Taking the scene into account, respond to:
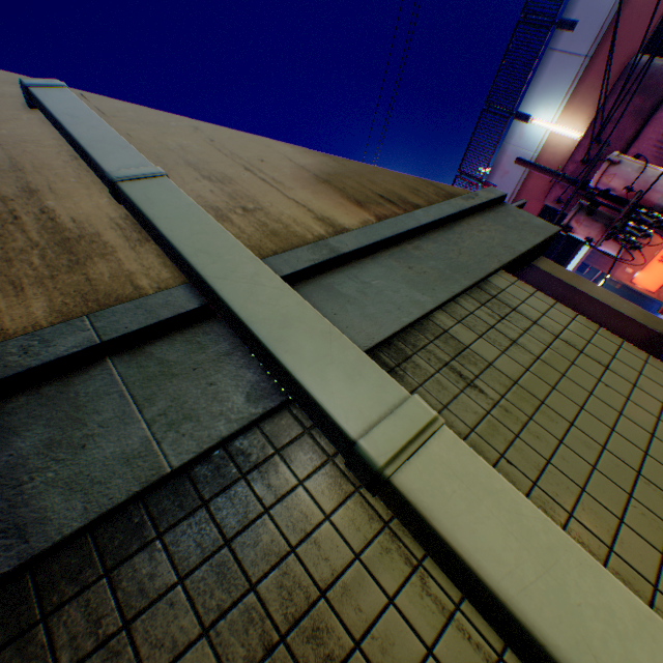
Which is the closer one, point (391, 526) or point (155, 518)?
point (155, 518)

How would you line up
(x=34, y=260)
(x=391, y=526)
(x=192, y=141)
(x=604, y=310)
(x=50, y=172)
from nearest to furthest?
(x=391, y=526) < (x=34, y=260) < (x=50, y=172) < (x=604, y=310) < (x=192, y=141)

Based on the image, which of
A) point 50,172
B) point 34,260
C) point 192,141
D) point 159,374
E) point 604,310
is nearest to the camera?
point 159,374

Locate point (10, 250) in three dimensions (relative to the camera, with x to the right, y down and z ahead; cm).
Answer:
(-167, -42, 173)

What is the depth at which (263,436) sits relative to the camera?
1.23 m

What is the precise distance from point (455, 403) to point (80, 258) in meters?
2.04

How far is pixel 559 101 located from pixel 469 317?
13.8 meters

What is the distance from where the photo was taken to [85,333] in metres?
1.29

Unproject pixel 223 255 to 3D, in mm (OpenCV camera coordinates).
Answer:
(-508, -358, 1557)

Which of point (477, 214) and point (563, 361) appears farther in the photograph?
point (477, 214)

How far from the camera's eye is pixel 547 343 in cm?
187

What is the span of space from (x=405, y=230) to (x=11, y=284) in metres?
2.22

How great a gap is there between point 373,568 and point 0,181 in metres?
3.09

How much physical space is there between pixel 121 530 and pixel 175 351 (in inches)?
25.8

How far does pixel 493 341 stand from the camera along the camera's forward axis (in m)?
1.81

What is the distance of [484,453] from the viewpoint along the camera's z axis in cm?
132

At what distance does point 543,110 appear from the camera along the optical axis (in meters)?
11.6

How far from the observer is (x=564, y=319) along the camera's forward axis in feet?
6.75

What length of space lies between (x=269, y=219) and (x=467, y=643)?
236cm

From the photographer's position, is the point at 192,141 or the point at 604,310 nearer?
the point at 604,310

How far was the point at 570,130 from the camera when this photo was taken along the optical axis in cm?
1127

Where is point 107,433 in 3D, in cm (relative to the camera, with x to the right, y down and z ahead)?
(-75, 34, 111)

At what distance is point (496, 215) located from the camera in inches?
117
